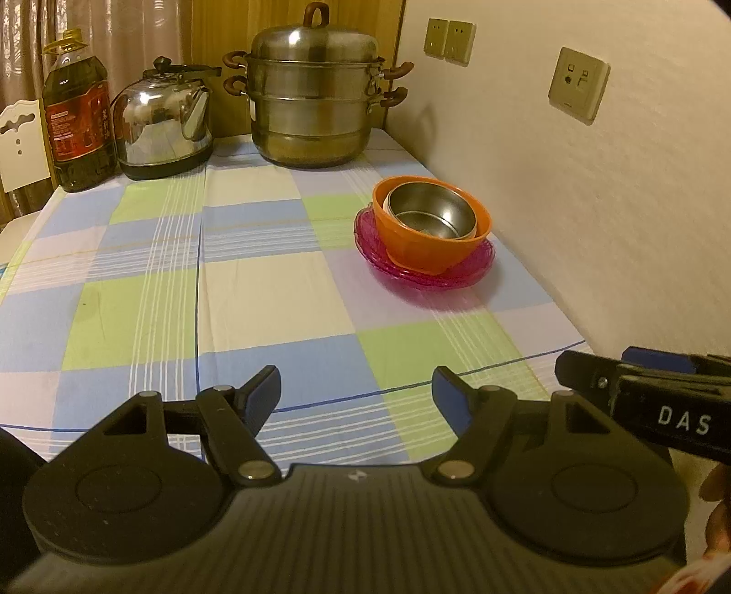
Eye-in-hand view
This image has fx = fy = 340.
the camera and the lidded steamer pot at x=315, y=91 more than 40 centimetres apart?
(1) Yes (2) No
1

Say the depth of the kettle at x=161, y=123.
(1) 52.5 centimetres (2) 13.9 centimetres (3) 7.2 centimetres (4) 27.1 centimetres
1

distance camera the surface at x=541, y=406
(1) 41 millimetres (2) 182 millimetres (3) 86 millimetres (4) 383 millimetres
3

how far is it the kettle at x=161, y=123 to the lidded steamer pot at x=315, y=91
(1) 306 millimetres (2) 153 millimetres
1

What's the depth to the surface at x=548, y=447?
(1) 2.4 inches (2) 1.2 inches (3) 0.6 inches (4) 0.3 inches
1

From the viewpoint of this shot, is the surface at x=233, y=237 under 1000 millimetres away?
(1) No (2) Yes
2

